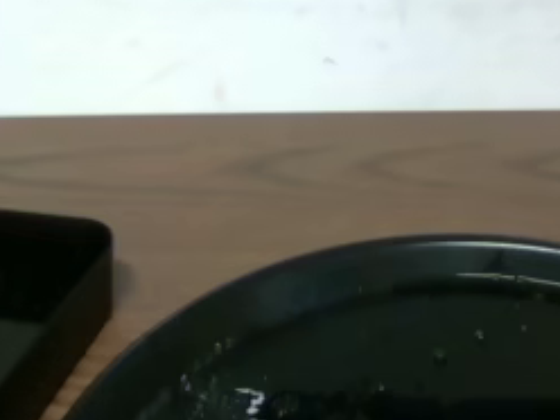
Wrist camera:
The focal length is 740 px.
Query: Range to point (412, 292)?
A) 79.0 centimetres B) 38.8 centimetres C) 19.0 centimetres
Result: B)
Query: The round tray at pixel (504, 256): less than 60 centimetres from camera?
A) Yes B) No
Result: A)
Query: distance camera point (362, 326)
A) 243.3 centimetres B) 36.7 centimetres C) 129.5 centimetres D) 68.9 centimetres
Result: B)
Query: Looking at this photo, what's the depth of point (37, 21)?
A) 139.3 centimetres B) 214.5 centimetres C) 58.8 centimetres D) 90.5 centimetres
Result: C)
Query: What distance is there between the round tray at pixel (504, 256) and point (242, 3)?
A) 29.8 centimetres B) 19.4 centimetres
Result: A)
